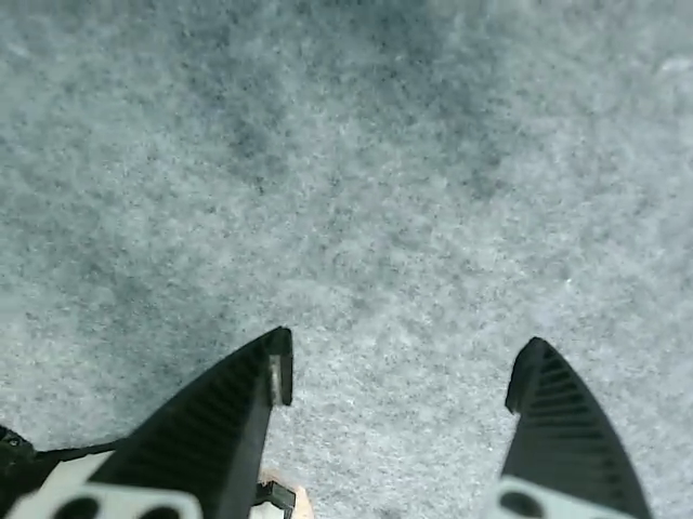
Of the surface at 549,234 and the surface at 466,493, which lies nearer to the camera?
the surface at 549,234
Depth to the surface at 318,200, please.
153mm
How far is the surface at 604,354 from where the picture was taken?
177mm
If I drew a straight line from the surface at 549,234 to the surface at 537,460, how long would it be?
91mm
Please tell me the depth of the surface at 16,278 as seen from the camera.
165mm
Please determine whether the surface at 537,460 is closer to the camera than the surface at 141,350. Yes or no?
yes
